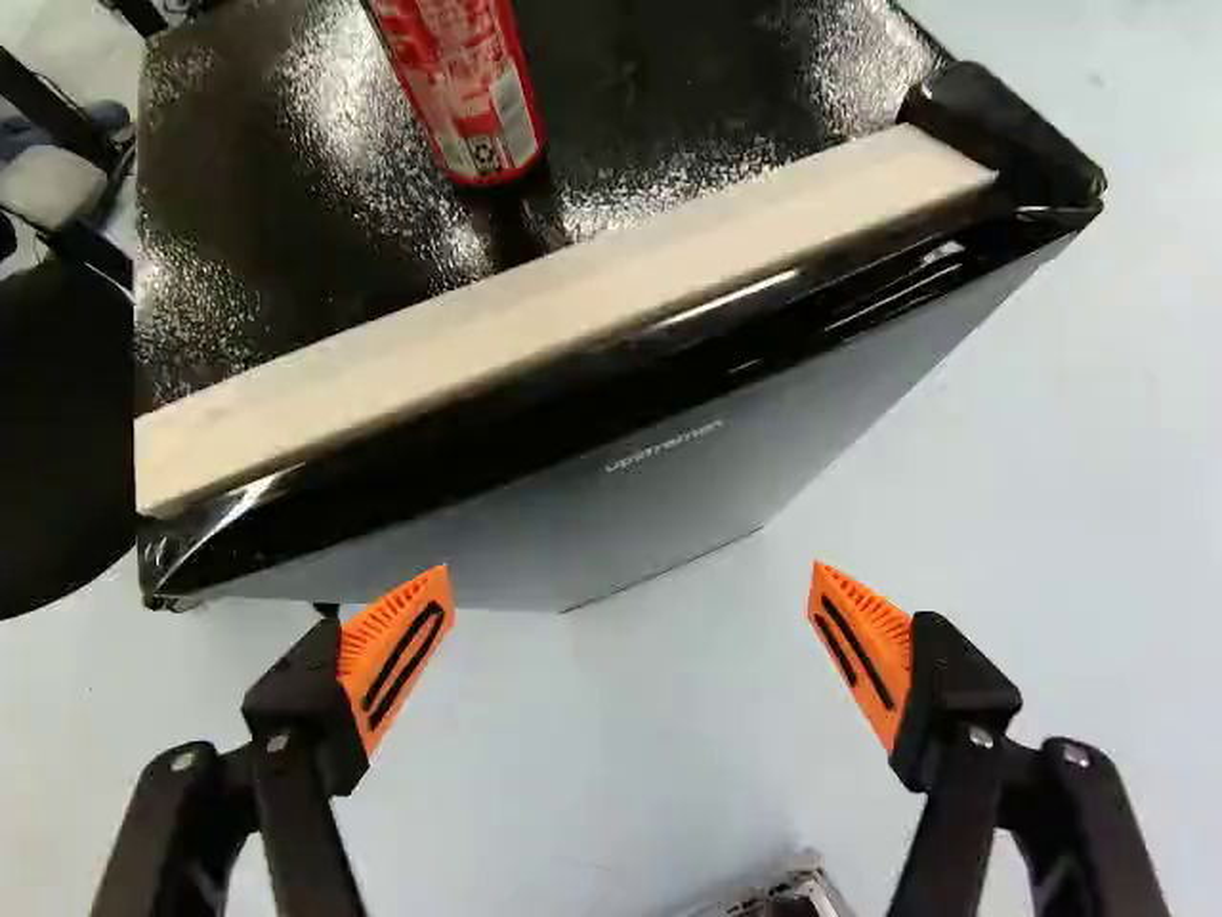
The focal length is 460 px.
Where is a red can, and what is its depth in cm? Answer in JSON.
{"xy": [464, 90], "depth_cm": 19.2}
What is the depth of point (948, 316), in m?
0.245
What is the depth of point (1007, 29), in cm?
139.9
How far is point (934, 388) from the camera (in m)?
1.038
